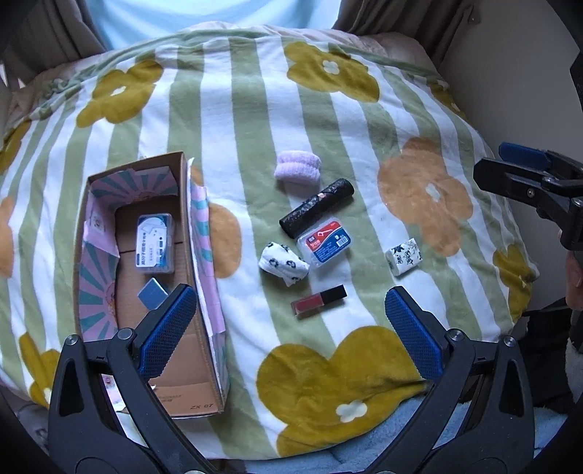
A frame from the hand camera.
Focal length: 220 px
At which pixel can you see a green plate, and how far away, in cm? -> I'd need a view that shows the green plate, and this one doesn't.
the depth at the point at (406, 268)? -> The point at (406, 268) sits about 34.7 centimetres away.
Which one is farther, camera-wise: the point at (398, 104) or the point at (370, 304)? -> The point at (398, 104), by depth.
